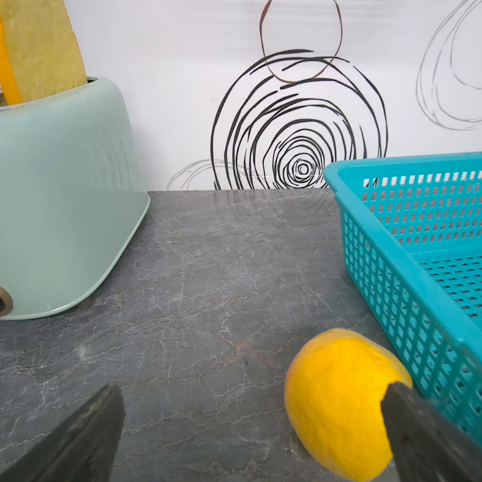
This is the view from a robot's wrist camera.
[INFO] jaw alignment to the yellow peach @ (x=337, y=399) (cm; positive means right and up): 4.4, -4.4
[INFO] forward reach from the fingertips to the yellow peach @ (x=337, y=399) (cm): 2.9
